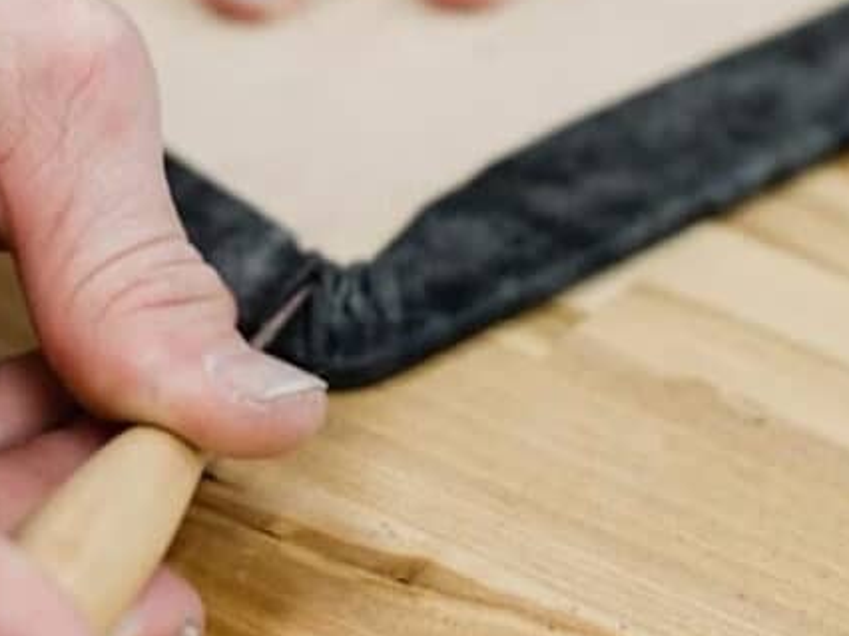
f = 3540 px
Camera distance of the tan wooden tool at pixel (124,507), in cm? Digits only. 48.1
